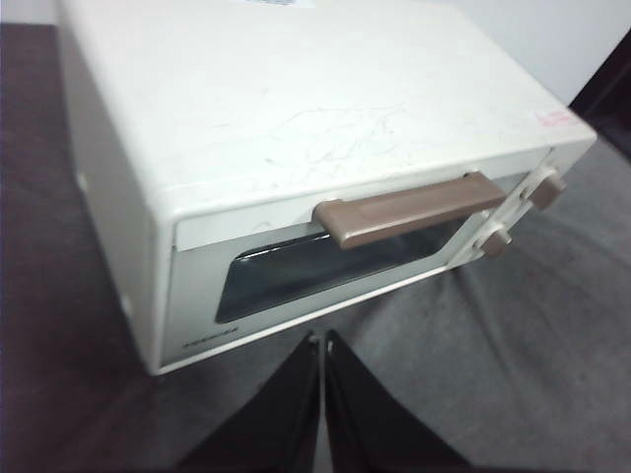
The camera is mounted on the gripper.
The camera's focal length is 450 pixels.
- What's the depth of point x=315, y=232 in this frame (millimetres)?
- 266 mm, roughly.
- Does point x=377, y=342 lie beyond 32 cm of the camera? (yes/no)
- Yes
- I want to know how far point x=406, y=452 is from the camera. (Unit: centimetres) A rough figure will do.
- 7 cm from the camera.
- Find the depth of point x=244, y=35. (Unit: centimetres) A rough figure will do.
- It's about 29 cm away.
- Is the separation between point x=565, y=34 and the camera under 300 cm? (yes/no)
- Yes
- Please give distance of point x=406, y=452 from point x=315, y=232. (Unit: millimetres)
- It's about 202 mm.
